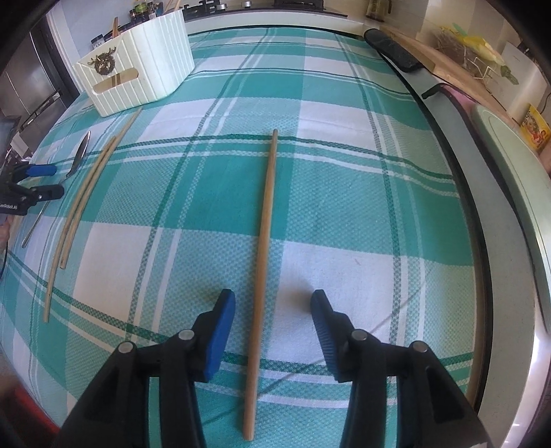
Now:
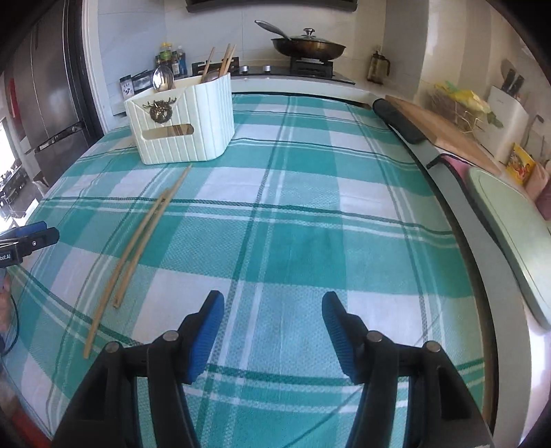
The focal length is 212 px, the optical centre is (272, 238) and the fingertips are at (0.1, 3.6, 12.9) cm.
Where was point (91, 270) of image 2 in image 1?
[48, 234]
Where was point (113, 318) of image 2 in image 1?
[61, 280]
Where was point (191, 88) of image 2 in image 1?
[128, 32]
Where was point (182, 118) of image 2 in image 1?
[125, 64]
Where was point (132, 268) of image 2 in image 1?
[75, 226]
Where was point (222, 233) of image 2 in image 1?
[152, 174]
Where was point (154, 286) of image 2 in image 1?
[89, 242]
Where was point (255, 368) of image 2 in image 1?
[165, 332]
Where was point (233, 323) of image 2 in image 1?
[148, 279]
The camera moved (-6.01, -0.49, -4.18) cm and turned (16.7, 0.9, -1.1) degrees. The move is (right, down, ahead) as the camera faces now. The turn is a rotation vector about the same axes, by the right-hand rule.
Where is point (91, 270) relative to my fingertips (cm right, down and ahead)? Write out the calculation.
In image 1: (48, 234)
Lens distortion: too large to triangulate
Estimated depth ≈ 17.7 cm
Right of the camera ≈ -21.1 cm
Down from the camera ≈ 3.7 cm
From the fingertips = (right, down, depth) − fingertips = (-21.1, 3.7, 17.7) − (0.1, 3.6, 12.9) = (-21.2, 0.1, 4.8) cm
Would the fingertips close on that exact spot? no
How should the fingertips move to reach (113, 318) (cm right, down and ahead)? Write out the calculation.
In image 1: (61, 280)
Lens distortion: too large to triangulate
Estimated depth ≈ 14.7 cm
Right of the camera ≈ -14.9 cm
Down from the camera ≈ 7.6 cm
From the fingertips = (right, down, depth) − fingertips = (-14.9, 7.6, 14.7) − (0.1, 3.6, 12.9) = (-15.0, 4.0, 1.8) cm
Would the fingertips close on that exact spot? no
